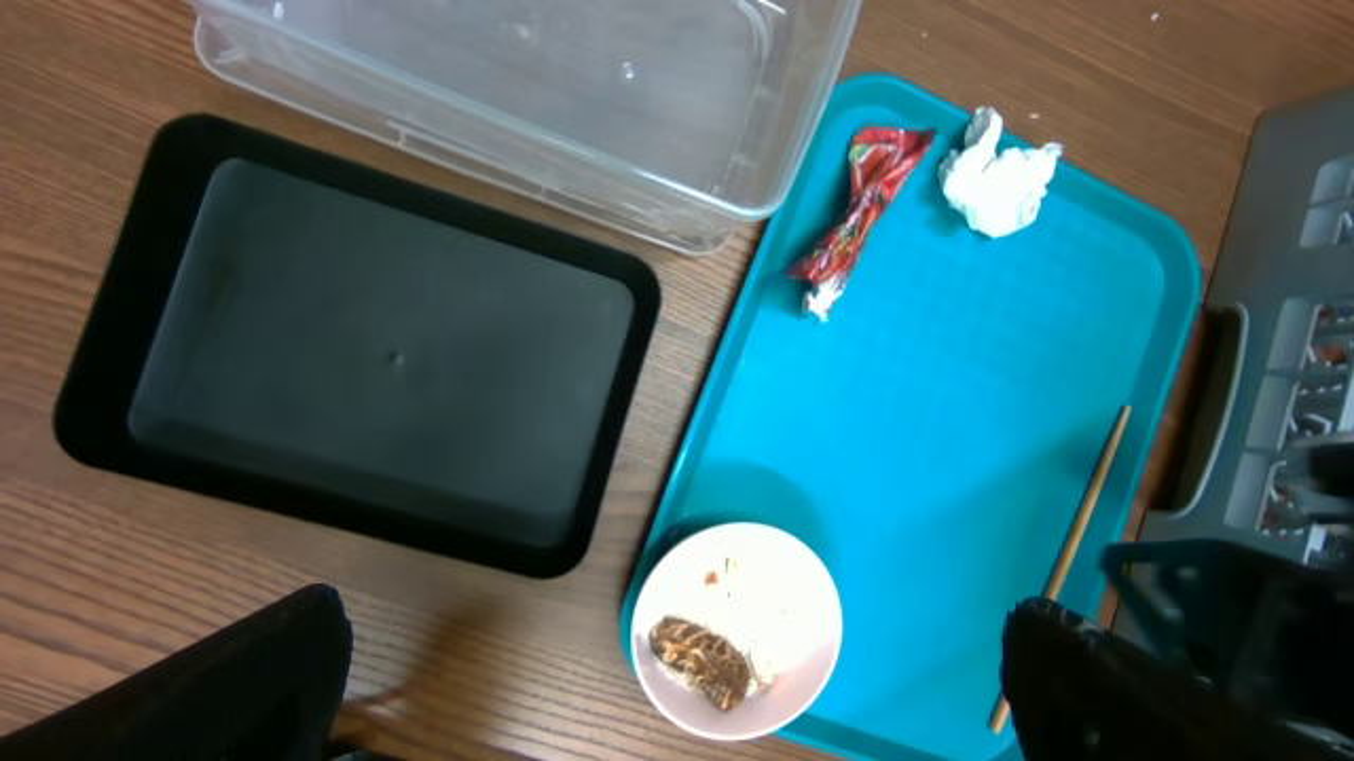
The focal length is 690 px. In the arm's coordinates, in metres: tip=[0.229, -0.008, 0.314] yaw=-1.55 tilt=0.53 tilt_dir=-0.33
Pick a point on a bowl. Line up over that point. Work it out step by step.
Bowl: pixel (745, 580)
Going straight down, the gripper lands at: (569, 456)
Gap right in the picture: about 0.105 m
Gap up in the picture: about -0.073 m
Picture right, in the arm's axes = (cos(yaw), sin(yaw)) = (cos(-1.55), sin(-1.55)) = (0.021, -1.000)
Picture up, in the arm's axes = (-sin(yaw), cos(yaw)) = (1.000, 0.021)
Move = gap right * picture right + gap up * picture up = 0.105 * (0.021, -1.000) + (-0.073) * (1.000, 0.021) = (-0.071, -0.107) m
Goal = tip + move = (0.229, -0.008) + (-0.071, -0.107) = (0.158, -0.115) m
Length of the move = sqrt((-0.071)^2 + (-0.107)^2) = 0.128 m
Lined up already (within 0.02 m)? 0.128 >= 0.02, so no
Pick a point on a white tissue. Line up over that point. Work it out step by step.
White tissue: pixel (995, 187)
Going straight down, the gripper lands at: (569, 456)
Gap right in the picture: about 0.259 m
Gap up in the picture: about 0.171 m
Picture right, in the arm's axes = (cos(yaw), sin(yaw)) = (cos(-1.55), sin(-1.55)) = (0.021, -1.000)
Picture up, in the arm's axes = (-sin(yaw), cos(yaw)) = (1.000, 0.021)
Move = gap right * picture right + gap up * picture up = 0.259 * (0.021, -1.000) + 0.171 * (1.000, 0.021) = (0.176, -0.255) m
Goal = tip + move = (0.229, -0.008) + (0.176, -0.255) = (0.405, -0.263) m
Length of the move = sqrt(0.176^2 + (-0.255)^2) = 0.310 m
Lined up already (within 0.02 m)? 0.310 >= 0.02, so no
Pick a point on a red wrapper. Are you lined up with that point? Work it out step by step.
Red wrapper: pixel (885, 155)
Going straight down, the gripper lands at: (569, 456)
Gap right in the picture: about 0.188 m
Gap up in the picture: about 0.188 m
Picture right, in the arm's axes = (cos(yaw), sin(yaw)) = (cos(-1.55), sin(-1.55)) = (0.021, -1.000)
Picture up, in the arm's axes = (-sin(yaw), cos(yaw)) = (1.000, 0.021)
Move = gap right * picture right + gap up * picture up = 0.188 * (0.021, -1.000) + 0.188 * (1.000, 0.021) = (0.192, -0.184) m
Goal = tip + move = (0.229, -0.008) + (0.192, -0.184) = (0.421, -0.192) m
Length of the move = sqrt(0.192^2 + (-0.184)^2) = 0.266 m
Lined up (within 0.02 m)? 0.266 >= 0.02, so no
